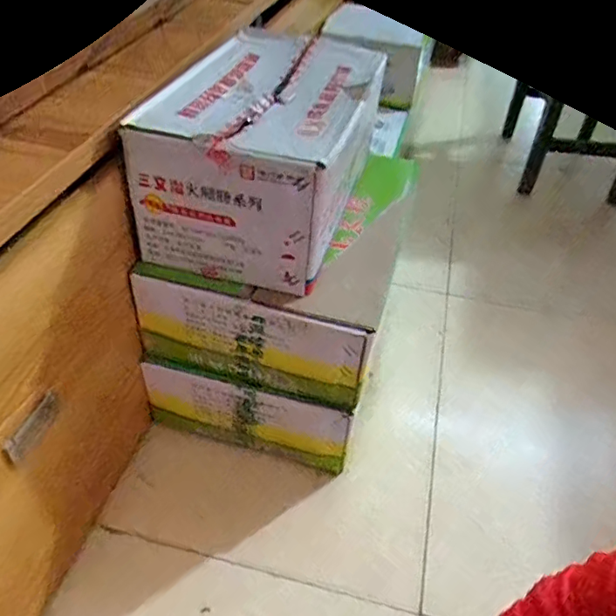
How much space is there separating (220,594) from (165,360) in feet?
0.954

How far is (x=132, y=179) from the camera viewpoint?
57.9 centimetres

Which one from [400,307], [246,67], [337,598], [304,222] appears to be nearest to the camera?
[304,222]

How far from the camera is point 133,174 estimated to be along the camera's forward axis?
0.573 meters

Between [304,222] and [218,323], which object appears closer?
[304,222]

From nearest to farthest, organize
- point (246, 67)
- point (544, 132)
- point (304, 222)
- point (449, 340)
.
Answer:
point (304, 222), point (246, 67), point (449, 340), point (544, 132)

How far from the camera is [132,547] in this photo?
27.14 inches

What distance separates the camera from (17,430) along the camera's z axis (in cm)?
50.9

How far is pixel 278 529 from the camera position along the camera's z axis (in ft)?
2.359

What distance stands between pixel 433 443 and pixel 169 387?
382 millimetres

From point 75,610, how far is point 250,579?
203 millimetres

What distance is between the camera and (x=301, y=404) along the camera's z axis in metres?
0.691

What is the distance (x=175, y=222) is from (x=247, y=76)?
0.753 ft

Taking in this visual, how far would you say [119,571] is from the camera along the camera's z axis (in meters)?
0.668

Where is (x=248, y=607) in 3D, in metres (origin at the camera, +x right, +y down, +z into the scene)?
(-0.069, 0.345, 0.633)

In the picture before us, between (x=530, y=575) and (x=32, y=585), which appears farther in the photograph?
(x=530, y=575)

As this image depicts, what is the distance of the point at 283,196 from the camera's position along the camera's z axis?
54.3 cm

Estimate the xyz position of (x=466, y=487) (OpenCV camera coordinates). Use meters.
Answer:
(0.231, 0.261, 0.801)

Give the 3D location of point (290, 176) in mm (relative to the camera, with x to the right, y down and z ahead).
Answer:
(-17, -127, 529)

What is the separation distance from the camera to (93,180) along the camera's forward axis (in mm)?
554

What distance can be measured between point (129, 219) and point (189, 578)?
43.1 cm

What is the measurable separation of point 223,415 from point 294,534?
0.593ft
